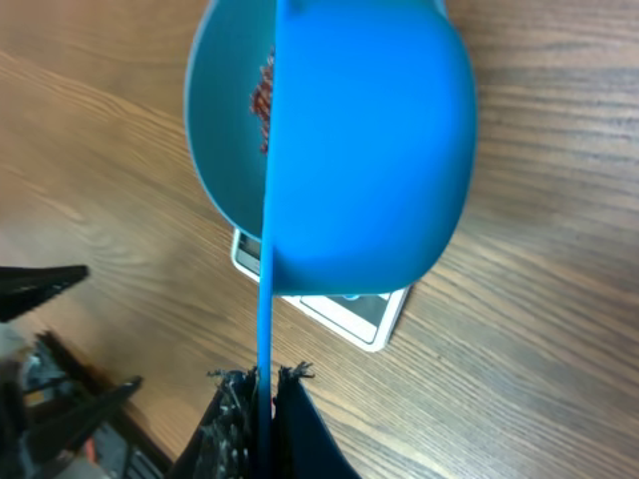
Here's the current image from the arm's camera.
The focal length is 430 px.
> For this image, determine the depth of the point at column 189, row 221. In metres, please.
It's roughly 0.423 metres from the lens.
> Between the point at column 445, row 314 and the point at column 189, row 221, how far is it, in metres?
roughly 0.256 metres
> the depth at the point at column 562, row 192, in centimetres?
Somewhere near 26.2 centimetres.
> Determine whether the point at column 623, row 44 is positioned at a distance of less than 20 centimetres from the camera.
no
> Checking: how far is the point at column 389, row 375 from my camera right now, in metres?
The point at column 389, row 375 sits about 0.328 metres away.
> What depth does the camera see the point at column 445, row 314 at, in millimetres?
I'd say 303 millimetres.
